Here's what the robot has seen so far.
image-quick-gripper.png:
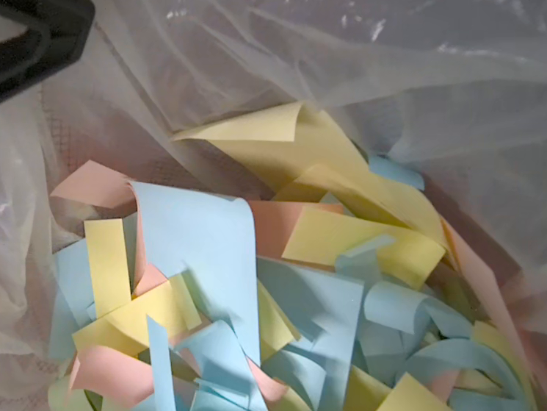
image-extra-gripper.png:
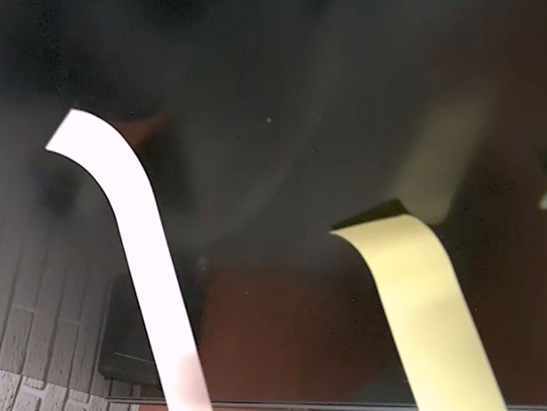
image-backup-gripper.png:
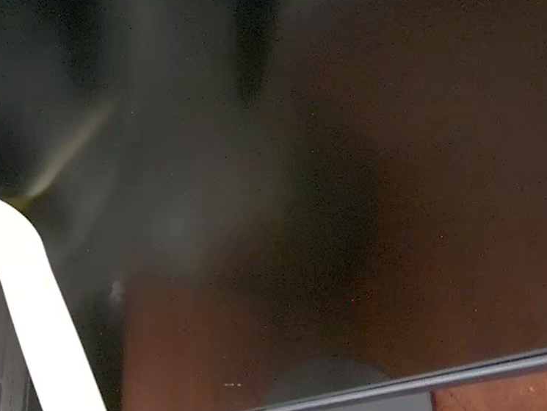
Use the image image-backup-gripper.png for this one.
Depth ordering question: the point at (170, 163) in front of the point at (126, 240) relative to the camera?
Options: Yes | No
Yes
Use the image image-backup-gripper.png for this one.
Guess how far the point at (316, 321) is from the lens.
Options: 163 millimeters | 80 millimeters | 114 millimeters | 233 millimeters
163 millimeters
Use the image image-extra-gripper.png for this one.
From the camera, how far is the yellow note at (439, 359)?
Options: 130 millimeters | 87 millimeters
130 millimeters
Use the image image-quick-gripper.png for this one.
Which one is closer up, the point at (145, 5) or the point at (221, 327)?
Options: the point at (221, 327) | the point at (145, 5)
the point at (145, 5)
